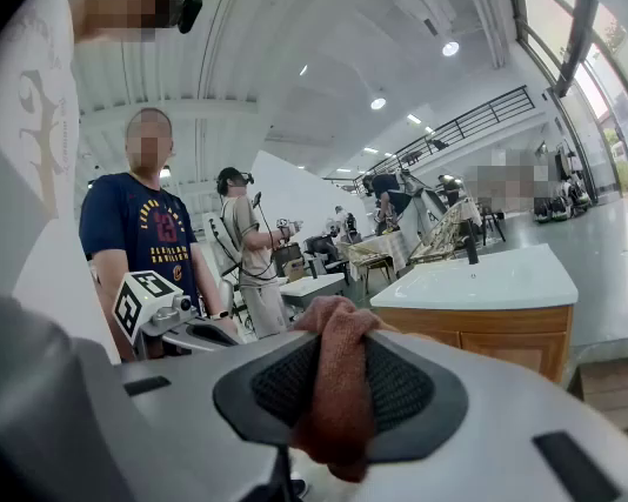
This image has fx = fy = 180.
sensor-to-reddish-brown cloth at (336, 402) distance (inches) ... 3.7
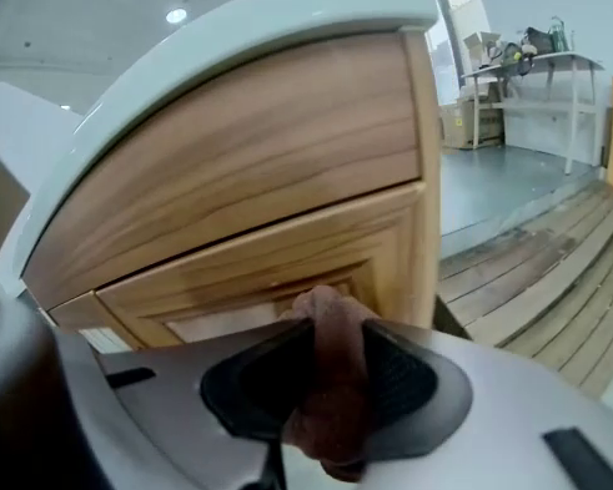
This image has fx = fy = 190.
sensor-to-wooden cabinet door at (270, 269) distance (inches) ... 4.3
